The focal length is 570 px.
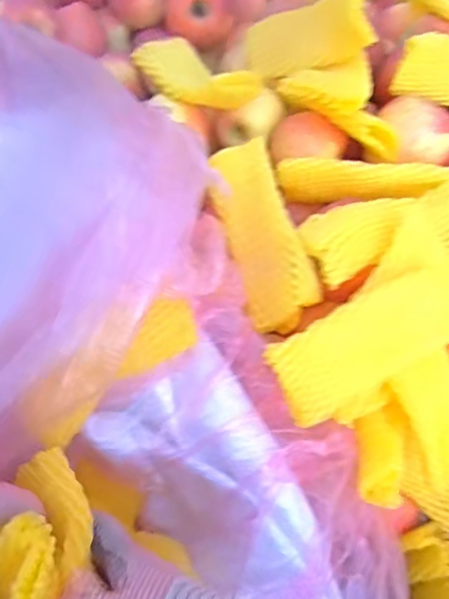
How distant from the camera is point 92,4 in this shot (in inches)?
26.02

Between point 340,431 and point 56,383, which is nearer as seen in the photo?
point 56,383

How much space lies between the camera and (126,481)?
1.461 ft

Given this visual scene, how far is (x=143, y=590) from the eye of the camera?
0.325 metres

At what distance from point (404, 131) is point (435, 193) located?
2.79 inches

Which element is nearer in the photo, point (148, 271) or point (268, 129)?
point (148, 271)

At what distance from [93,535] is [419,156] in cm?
40.5

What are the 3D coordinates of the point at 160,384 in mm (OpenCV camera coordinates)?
(-48, 63, 426)

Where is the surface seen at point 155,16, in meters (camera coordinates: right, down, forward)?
(-0.081, -0.328, 0.654)

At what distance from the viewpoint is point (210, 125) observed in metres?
0.577

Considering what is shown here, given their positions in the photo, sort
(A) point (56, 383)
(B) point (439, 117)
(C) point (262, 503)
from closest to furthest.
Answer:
(A) point (56, 383), (C) point (262, 503), (B) point (439, 117)

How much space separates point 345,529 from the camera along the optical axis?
0.411 metres

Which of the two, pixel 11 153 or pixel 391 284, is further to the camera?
pixel 391 284

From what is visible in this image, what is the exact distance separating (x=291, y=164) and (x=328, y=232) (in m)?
0.096

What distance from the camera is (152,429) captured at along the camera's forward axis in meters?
0.422

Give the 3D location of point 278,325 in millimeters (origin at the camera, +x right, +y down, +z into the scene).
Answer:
(42, 20, 446)

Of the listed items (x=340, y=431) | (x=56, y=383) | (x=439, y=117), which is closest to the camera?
(x=56, y=383)

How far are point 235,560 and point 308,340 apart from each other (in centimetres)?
17.0

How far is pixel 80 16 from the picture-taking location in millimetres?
639

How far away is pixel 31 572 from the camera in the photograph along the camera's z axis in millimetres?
289

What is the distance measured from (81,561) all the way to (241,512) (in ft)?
0.404

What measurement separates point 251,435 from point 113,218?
18.7 cm

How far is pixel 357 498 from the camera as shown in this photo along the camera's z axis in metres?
0.423
